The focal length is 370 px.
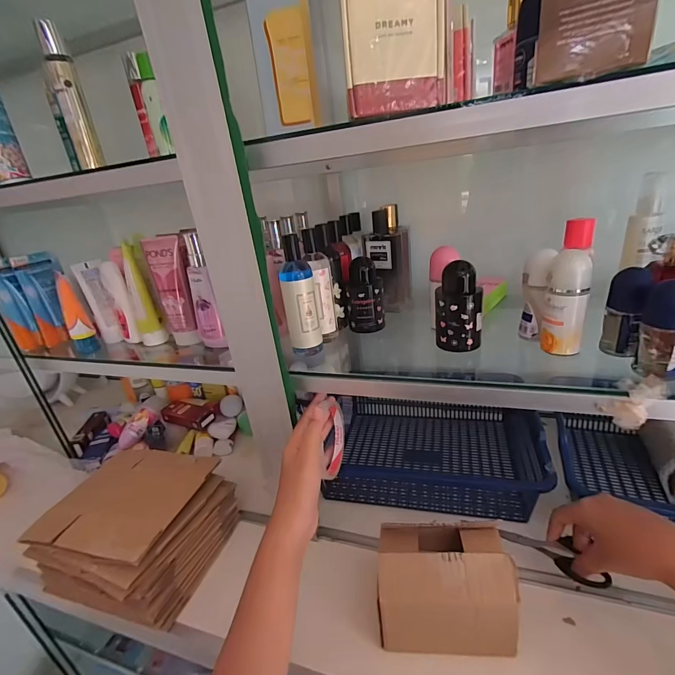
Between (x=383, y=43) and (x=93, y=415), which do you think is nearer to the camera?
(x=383, y=43)

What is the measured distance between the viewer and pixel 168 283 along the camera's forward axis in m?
0.533

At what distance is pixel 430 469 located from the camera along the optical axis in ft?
1.953

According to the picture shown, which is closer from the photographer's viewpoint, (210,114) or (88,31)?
(210,114)

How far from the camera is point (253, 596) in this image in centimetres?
33.0

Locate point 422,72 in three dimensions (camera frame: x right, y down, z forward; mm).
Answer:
(67, -209, 289)

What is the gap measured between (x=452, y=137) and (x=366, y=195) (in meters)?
0.157

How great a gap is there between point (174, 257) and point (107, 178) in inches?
36.08

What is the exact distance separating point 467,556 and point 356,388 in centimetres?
21.3

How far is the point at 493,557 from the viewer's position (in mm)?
340

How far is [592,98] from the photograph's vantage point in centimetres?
46.1

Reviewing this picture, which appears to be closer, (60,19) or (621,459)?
(621,459)

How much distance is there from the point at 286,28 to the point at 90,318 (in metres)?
0.490

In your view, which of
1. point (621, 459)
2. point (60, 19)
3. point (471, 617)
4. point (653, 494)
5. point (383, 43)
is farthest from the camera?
point (60, 19)

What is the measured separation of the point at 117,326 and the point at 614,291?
2.211 ft

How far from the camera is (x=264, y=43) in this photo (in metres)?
0.340

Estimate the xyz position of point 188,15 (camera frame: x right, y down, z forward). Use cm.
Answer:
(-11.3, -24.5, 28.2)

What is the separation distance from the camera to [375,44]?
0.284 metres

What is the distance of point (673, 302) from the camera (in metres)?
0.310

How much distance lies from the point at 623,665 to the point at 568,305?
350mm

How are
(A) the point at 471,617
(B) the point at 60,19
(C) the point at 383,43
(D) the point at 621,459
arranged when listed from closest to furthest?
(C) the point at 383,43, (A) the point at 471,617, (D) the point at 621,459, (B) the point at 60,19

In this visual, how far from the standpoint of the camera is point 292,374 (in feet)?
1.427

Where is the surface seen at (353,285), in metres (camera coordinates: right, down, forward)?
(0.023, -0.072, 0.501)
